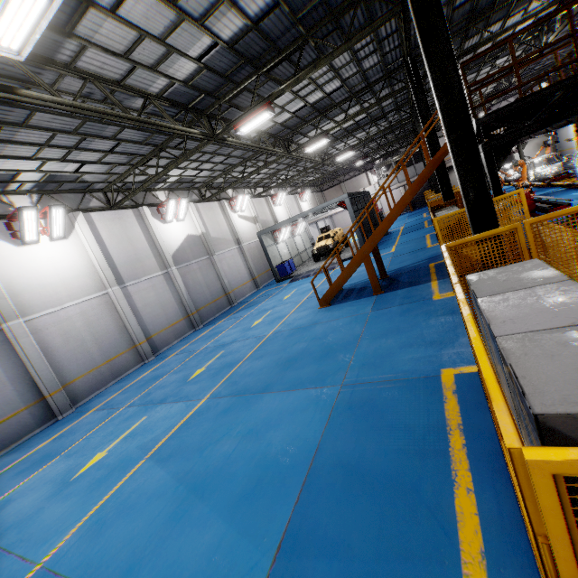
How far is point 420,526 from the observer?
3.00 m

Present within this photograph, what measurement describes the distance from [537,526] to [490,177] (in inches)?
326

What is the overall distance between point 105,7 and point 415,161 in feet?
144

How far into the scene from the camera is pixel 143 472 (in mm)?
5773

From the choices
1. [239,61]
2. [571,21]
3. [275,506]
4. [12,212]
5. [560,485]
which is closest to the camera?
[560,485]

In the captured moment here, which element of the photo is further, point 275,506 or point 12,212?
point 12,212

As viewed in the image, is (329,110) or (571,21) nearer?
(571,21)

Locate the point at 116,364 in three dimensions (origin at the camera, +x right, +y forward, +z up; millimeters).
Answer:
(-8163, 13641, -3559)

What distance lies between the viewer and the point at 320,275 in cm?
2011

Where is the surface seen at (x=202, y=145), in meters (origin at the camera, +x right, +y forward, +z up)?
(-3.64, 12.19, 6.04)

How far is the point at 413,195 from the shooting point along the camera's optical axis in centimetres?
950

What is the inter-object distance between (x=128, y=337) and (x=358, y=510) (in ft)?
46.6

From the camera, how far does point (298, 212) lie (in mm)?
37438

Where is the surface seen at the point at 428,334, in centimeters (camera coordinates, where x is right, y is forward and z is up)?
(321, 665, -105)

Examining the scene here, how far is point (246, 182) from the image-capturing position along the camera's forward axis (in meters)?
26.2

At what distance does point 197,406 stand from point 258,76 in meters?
11.3

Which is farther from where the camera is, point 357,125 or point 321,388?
point 357,125

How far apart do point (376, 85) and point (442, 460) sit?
18667 mm

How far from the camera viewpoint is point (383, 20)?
8570 mm

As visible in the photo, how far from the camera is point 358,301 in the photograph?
1105cm

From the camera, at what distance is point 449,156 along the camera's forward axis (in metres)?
40.0

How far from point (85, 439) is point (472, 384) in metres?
10.1

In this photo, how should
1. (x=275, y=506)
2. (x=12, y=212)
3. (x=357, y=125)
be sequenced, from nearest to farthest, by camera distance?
1. (x=275, y=506)
2. (x=12, y=212)
3. (x=357, y=125)
